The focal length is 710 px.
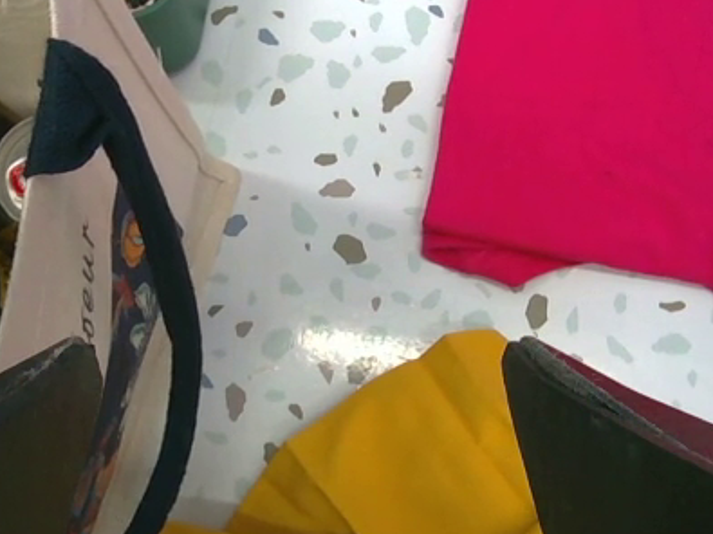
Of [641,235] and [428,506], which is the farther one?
[641,235]

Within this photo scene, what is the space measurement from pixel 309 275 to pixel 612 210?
0.176m

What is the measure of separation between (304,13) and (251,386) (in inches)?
9.46

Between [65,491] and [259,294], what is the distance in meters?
0.292

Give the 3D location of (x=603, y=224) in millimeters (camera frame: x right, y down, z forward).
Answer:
(138, -24, 409)

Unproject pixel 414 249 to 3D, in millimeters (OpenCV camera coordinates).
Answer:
(33, -10, 422)

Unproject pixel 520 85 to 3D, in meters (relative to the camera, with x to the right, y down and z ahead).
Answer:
(0.097, -0.108, 0.429)

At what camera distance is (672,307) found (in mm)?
412

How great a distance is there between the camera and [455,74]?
433mm

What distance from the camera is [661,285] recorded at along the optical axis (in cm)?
41.5

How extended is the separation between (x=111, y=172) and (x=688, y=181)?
330 millimetres

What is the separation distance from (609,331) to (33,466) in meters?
0.357

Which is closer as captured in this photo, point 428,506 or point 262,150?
point 428,506

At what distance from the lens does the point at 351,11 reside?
1.500ft

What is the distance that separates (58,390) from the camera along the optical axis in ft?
0.399

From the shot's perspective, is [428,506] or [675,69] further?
[675,69]

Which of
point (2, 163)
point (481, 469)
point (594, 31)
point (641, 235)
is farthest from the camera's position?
point (594, 31)

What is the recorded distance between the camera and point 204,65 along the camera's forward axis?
17.76 inches

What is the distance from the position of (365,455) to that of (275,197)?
162mm

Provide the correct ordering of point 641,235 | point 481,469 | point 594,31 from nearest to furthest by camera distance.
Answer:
point 481,469 → point 641,235 → point 594,31

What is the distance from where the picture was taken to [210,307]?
1.363 feet

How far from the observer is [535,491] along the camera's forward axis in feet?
0.444

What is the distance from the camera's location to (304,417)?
1.314 ft
